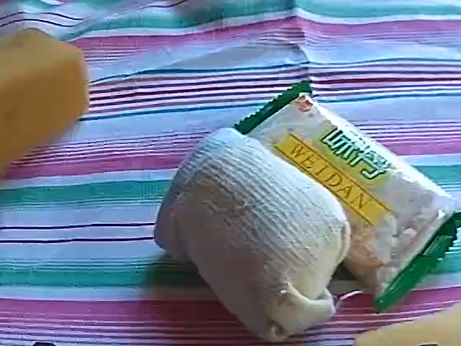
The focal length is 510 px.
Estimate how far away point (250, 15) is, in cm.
30.5
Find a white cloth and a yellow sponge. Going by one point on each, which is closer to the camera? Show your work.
White cloth: pixel (258, 225), depth ≈ 17.2 cm
Yellow sponge: pixel (12, 94), depth ≈ 23.0 cm
Compare the depths: 17.2 < 23.0
Closer: white cloth
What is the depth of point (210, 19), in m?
0.311
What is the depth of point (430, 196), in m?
0.198
